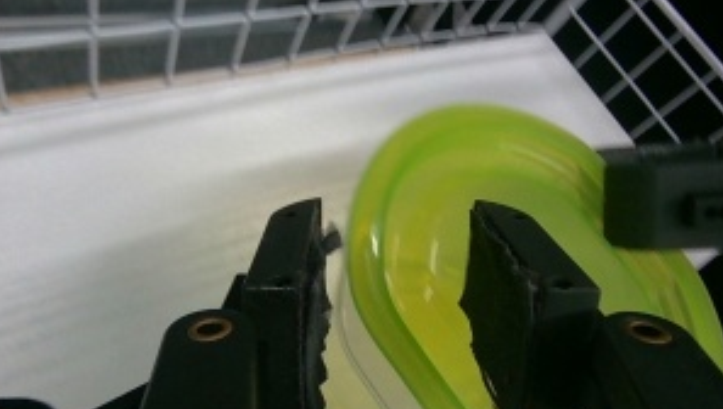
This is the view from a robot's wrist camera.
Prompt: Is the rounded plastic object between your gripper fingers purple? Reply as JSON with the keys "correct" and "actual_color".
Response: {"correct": false, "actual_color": "yellow-green"}

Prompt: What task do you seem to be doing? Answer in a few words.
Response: Grasping a plastic item

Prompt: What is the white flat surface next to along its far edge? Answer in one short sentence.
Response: The white flat surface is next to a white wire grid.

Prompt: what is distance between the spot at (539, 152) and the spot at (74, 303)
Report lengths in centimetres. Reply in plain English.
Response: Straight-line distance, the spot at (539, 152) to the spot at (74, 303): 13.2 cm.

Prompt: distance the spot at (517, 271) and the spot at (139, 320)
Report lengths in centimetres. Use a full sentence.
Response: Between the spot at (517, 271) and the spot at (139, 320), the distance is 10.5 cm.

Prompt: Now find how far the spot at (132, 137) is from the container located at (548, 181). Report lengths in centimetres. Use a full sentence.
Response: The straight-line distance between the container located at (548, 181) and the spot at (132, 137) is 12.7 cm.

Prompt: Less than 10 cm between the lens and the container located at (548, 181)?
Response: No

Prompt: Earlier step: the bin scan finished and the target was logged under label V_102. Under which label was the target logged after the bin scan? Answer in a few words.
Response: Label V_102

